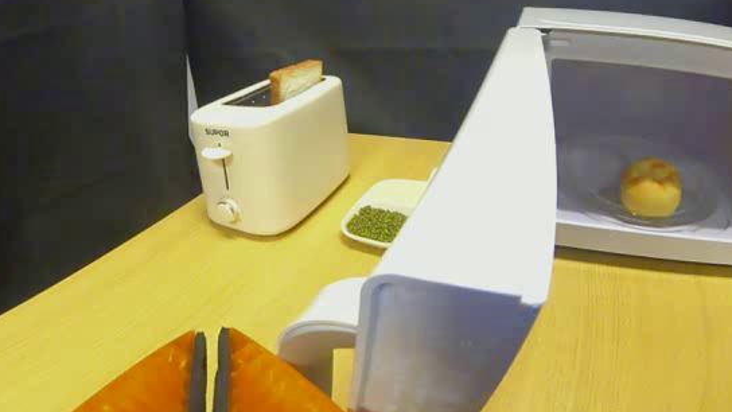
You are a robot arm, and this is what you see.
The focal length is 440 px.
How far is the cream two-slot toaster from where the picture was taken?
The depth is 0.443 metres.
